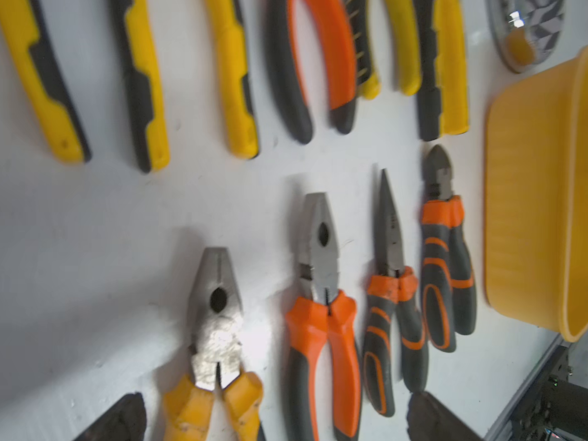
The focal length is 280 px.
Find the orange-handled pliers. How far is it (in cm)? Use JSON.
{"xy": [320, 318], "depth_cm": 15.8}
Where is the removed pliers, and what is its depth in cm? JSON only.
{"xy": [214, 302], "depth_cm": 13.3}
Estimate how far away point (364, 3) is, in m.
0.17
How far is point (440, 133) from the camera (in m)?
0.22
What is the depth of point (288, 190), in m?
0.16
